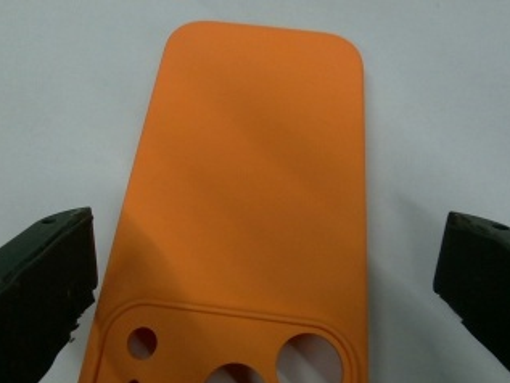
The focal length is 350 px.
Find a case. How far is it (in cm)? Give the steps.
Location: (251, 161)
Endpoints: (124, 204), (364, 204)
Size in the image = 364 - 124 = 240 px
Real size ≈ 7.2 cm
Depth = focal length · real size / size in the image = 350 · 7.2 / 240 = 10.5 cm
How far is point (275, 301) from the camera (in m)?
0.095
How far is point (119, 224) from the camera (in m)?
0.103
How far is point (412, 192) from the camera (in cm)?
12.0
